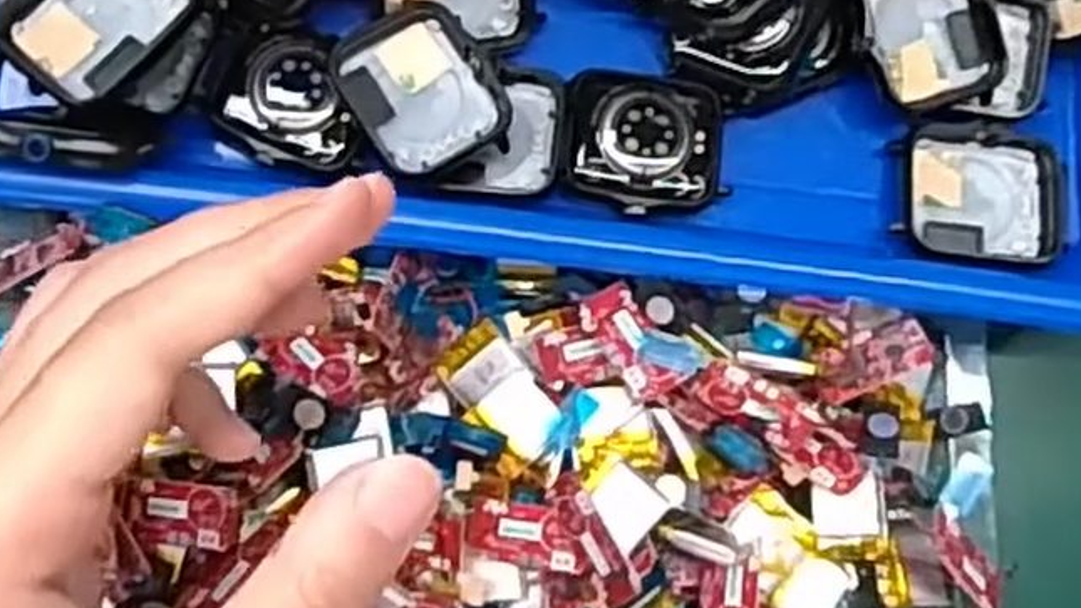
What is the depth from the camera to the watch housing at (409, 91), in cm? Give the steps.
Opposite edges: (380, 19), (465, 162)
Real size across the line of sight ≈ 4.2 cm
Size in the image = √((465 − 380)² + (162 − 19)²) = 166 px
Focal length ≈ 1200 px
Depth = focal length × real size / size in the image = 1200 × 4.2 / 166 = 30.4 cm
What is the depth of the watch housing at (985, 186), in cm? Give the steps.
Opposite edges: (903, 192), (1067, 193)
Real size across the line of sight ≈ 4.4 cm
Size in the image = √((1067 − 903)² + (193 − 192)²) = 164 px
Depth = focal length × real size / size in the image = 1200 × 4.4 / 164 = 32.2 cm
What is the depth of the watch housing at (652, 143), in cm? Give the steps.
Opposite edges: (564, 143), (721, 143)
Real size across the line of sight ≈ 4.1 cm
Size in the image = 721 − 564 = 157 px
Depth = focal length × real size / size in the image = 1200 × 4.1 / 157 = 31.3 cm
